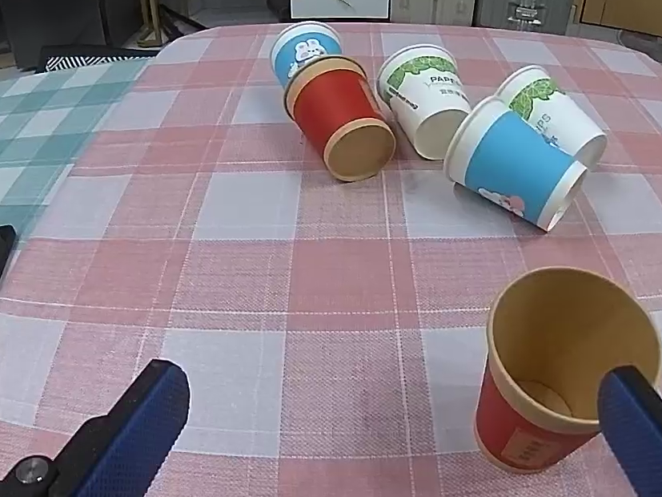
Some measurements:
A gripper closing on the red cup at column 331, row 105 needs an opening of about 58 millimeters.
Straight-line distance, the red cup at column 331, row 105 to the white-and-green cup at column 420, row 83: 79 millimeters.
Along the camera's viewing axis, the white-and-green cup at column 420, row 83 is 393 millimeters out.
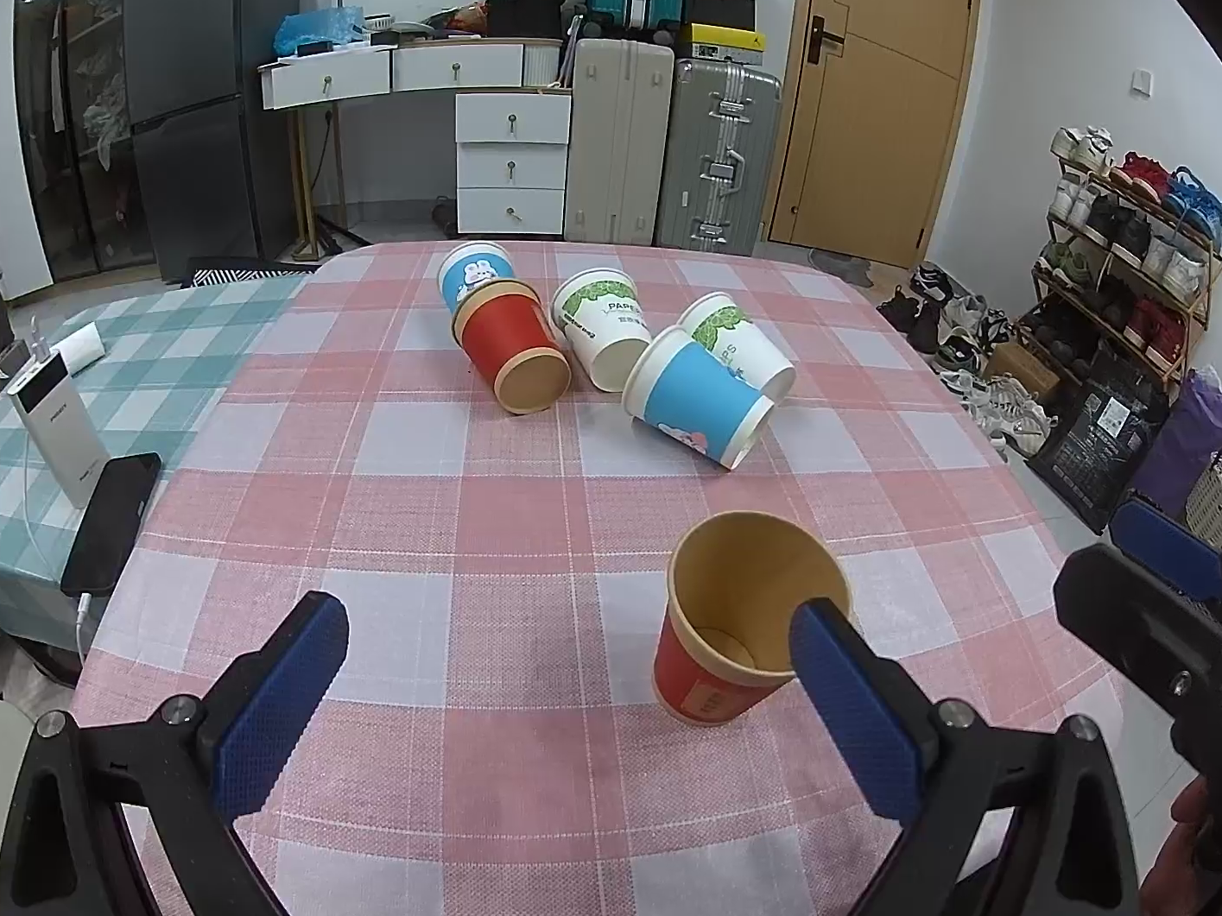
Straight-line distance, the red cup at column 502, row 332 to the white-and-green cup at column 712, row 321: 160 millimeters.
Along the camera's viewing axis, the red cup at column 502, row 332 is 370 millimeters out.
